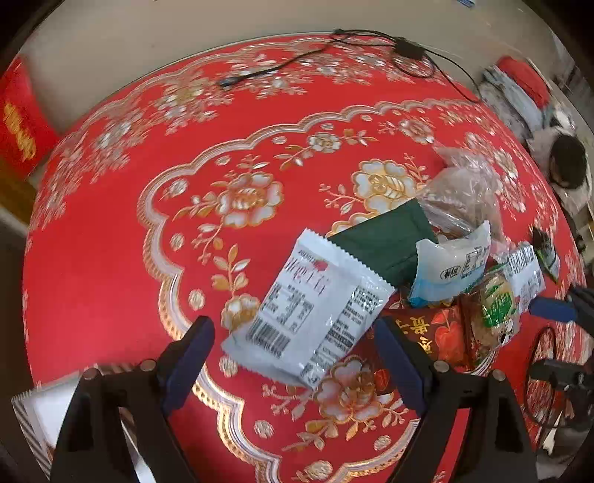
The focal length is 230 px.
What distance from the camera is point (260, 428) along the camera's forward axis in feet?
0.349

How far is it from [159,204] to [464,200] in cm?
23.8

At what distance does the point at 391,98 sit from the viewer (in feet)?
0.721

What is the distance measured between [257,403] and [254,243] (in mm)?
100

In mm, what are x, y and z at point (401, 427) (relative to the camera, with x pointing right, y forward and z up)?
(71, 106, -113)

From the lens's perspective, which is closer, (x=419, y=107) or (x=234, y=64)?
(x=419, y=107)

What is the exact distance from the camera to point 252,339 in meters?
0.111

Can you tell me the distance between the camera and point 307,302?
0.374 ft

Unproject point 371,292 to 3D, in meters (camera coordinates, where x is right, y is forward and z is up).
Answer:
(0.043, 0.119, -0.020)

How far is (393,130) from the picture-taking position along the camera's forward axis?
0.637 ft

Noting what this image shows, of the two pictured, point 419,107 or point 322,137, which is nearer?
point 322,137

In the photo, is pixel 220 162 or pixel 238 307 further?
pixel 220 162

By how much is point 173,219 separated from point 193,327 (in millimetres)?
92

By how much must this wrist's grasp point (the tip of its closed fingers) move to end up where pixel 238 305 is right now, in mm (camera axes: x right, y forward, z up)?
(-32, 1, 5)

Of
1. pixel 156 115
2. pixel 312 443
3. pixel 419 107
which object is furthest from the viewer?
pixel 419 107

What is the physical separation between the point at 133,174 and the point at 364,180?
0.687 feet

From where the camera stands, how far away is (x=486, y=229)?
0.121m

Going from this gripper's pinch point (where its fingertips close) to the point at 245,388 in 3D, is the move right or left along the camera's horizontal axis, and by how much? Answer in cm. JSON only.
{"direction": "left", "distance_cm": 2.8}

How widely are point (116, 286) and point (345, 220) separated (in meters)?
0.176

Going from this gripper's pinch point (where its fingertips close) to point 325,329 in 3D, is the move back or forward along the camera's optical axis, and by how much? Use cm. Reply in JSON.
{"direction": "back", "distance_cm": 2.3}

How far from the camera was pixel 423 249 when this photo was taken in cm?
11.0

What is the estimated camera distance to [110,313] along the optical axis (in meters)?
0.125

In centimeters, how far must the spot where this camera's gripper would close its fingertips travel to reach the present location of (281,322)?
2.0

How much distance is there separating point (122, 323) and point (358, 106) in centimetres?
30.0

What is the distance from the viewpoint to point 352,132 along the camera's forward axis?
18.7 cm

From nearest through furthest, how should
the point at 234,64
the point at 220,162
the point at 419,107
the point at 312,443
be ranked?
the point at 312,443, the point at 220,162, the point at 419,107, the point at 234,64

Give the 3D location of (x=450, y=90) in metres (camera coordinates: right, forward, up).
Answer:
(0.288, 0.258, 0.304)
